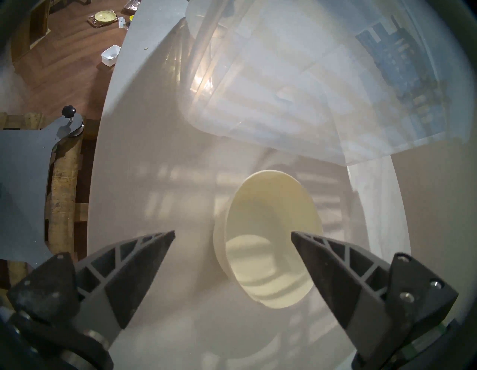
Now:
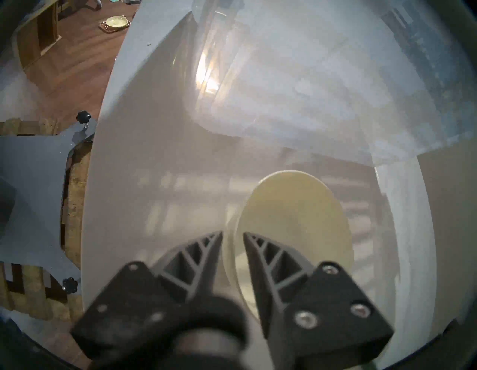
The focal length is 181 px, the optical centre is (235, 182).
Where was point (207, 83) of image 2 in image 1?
[203, 88]
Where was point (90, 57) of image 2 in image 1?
[77, 51]
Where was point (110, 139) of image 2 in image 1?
[112, 135]
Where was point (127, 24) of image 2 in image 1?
[116, 19]
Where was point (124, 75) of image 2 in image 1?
[124, 77]
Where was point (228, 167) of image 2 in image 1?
[216, 163]
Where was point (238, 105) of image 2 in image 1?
[226, 110]
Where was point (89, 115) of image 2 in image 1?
[74, 109]
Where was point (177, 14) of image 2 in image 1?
[171, 19]
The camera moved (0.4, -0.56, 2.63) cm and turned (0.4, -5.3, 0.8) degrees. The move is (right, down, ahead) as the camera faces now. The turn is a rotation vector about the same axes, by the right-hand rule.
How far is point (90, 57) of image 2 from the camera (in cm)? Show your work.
In image 1: (77, 51)
Lens distortion: too large to triangulate
Depth by eye ≈ 98.2 cm
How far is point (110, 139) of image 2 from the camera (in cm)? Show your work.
In image 1: (112, 135)
Lens distortion: too large to triangulate
Depth by eye ≈ 13.3 cm
